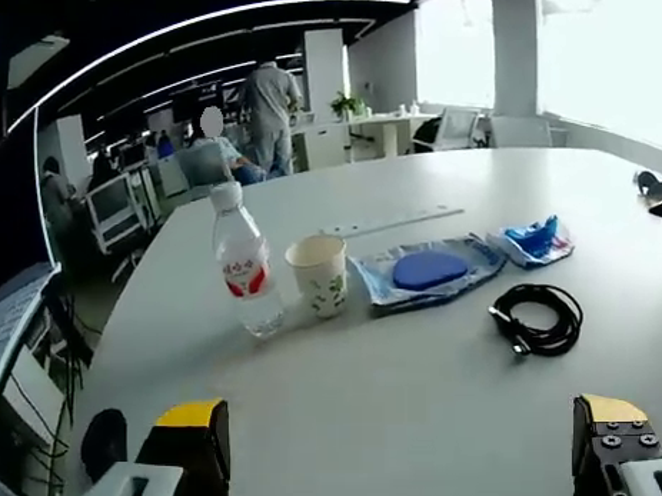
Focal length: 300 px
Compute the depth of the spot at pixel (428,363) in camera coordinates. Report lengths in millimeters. ~267 mm
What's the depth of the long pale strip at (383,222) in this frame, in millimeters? ~578 mm
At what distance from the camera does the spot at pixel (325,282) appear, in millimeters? ~327 mm
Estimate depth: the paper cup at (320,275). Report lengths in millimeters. ~319 mm
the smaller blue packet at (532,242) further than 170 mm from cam yes
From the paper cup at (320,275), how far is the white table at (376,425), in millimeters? ~161 mm
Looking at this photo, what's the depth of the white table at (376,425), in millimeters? ~219 mm
